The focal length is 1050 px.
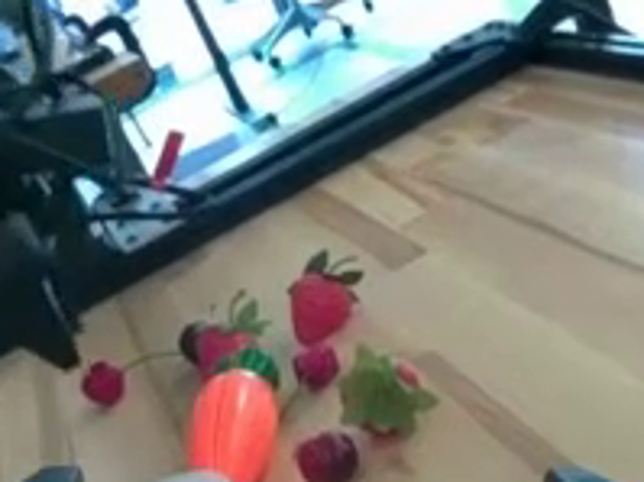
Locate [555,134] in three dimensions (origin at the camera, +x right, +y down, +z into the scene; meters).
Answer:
(0.139, -0.063, 0.658)

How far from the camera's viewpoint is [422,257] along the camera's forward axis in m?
0.580

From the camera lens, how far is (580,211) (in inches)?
21.57

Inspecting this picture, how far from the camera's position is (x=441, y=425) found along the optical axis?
425 millimetres

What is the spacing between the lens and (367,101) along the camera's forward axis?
82.4cm

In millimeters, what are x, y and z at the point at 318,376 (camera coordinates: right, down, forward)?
(-2, 64, 492)

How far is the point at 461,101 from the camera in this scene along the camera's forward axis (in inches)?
31.10

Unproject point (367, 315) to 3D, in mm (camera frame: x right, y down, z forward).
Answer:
(22, 39, 545)

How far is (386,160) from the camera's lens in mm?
747

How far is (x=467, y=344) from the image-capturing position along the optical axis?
47.6cm

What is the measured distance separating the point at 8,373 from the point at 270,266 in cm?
19.2

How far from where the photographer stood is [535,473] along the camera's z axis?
374 millimetres

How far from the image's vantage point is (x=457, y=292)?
0.526 metres
